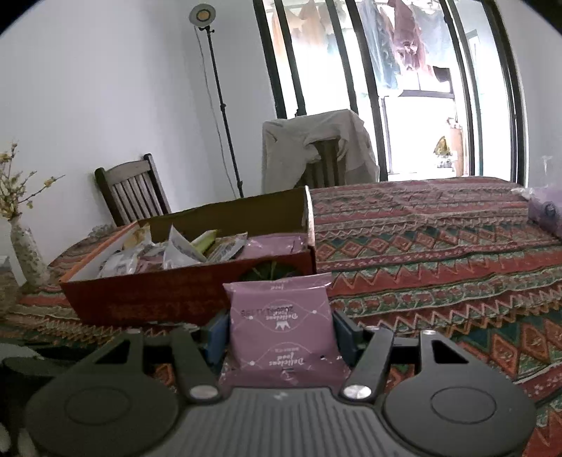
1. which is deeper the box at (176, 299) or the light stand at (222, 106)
The light stand is deeper.
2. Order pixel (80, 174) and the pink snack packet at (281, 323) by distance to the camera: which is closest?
The pink snack packet at (281, 323) is the nearer one.
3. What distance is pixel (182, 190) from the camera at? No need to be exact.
Somewhere near 1.5 m.
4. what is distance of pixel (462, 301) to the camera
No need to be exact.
Depth: 0.2 m.
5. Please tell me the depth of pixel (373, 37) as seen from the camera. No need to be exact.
Maybe 1.7 m.
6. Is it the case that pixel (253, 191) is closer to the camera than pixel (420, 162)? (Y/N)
Y
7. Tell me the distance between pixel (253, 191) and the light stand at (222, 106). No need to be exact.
approx 0.7 m
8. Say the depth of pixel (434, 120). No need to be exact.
About 2.9 m from the camera.
